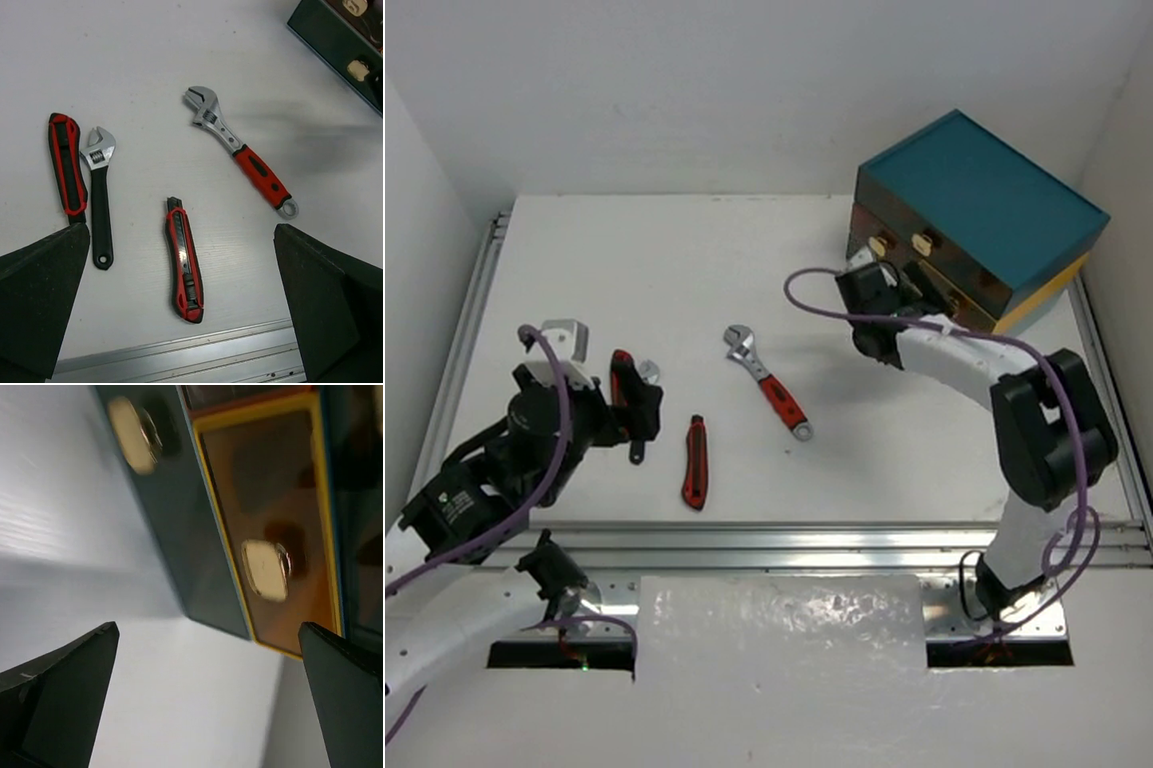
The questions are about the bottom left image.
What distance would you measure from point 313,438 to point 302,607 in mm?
95

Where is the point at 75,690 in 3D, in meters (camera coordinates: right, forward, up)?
(-0.037, 0.103, -0.037)

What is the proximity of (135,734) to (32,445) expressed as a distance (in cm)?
24.7

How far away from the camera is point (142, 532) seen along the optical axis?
259 millimetres

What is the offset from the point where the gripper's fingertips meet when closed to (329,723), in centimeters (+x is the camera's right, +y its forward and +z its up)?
(4.2, -4.1, -2.8)

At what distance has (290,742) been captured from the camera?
0.490 m

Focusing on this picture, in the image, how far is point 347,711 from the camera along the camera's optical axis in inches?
3.67

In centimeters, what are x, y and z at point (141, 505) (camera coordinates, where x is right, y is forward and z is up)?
(-3.9, 24.7, 5.5)

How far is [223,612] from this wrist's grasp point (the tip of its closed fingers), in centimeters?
10.0

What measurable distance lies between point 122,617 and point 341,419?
8.03 inches

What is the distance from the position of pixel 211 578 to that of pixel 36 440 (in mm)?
141

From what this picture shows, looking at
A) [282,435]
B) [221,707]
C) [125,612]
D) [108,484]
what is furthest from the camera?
[221,707]

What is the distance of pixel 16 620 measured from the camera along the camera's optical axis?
0.202m

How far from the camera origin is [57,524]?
8.28 inches

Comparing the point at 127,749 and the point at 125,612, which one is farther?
the point at 127,749

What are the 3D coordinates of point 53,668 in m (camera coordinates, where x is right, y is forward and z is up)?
(-0.039, 0.092, -0.026)

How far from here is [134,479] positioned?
23.2 cm

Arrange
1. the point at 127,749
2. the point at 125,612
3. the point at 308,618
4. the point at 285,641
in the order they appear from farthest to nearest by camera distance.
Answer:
1. the point at 127,749
2. the point at 125,612
3. the point at 285,641
4. the point at 308,618

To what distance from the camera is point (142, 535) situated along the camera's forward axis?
0.260m

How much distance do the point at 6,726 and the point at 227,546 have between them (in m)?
0.151

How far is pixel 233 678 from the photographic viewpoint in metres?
0.394

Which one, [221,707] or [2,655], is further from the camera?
[221,707]

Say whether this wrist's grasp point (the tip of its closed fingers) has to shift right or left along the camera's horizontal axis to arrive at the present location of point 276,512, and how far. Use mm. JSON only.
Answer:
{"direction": "right", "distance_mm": 36}

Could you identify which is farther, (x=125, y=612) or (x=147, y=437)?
(x=125, y=612)

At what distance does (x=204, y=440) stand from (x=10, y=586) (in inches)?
5.66

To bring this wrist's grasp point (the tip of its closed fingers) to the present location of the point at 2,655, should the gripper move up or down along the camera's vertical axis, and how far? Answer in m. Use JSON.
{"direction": "down", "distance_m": 0.025}

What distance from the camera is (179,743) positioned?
1.108 ft
